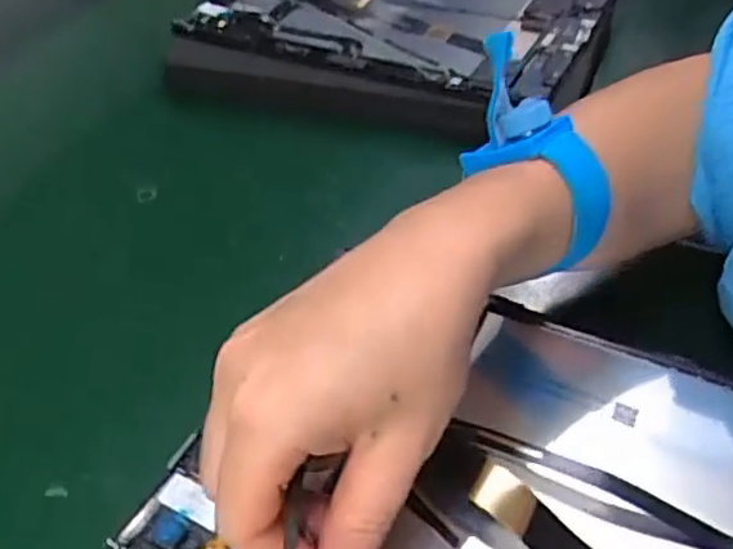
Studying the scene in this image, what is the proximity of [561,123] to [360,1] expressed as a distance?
0.868 feet

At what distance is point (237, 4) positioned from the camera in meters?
0.480

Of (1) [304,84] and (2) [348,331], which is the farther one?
(1) [304,84]

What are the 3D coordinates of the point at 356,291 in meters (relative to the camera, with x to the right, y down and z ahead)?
(-0.003, 0.004, 0.191)

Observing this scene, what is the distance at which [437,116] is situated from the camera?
0.404 metres

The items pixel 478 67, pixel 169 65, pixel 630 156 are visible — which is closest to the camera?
pixel 630 156

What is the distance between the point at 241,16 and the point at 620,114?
289 millimetres

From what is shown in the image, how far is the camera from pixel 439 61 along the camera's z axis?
1.370ft

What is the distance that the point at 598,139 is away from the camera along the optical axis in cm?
24.9

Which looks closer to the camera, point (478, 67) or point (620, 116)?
point (620, 116)

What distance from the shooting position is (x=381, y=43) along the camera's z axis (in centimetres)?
43.6

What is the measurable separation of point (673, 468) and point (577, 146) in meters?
0.317

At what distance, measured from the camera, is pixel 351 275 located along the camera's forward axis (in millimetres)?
200

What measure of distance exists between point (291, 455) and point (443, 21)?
0.341m

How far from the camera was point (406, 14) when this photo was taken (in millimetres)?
457

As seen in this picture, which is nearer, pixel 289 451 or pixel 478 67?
pixel 289 451

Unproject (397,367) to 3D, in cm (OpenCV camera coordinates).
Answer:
(0.7, 2.3, 18.3)

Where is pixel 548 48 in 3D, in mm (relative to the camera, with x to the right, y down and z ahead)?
(99, -124, 416)

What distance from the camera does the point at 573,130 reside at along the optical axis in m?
0.242

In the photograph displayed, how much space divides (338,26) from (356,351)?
32.0 centimetres

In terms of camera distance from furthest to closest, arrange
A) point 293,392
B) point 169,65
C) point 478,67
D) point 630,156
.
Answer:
1. point 169,65
2. point 478,67
3. point 630,156
4. point 293,392

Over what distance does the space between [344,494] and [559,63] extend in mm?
289

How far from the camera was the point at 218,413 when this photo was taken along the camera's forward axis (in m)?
0.191
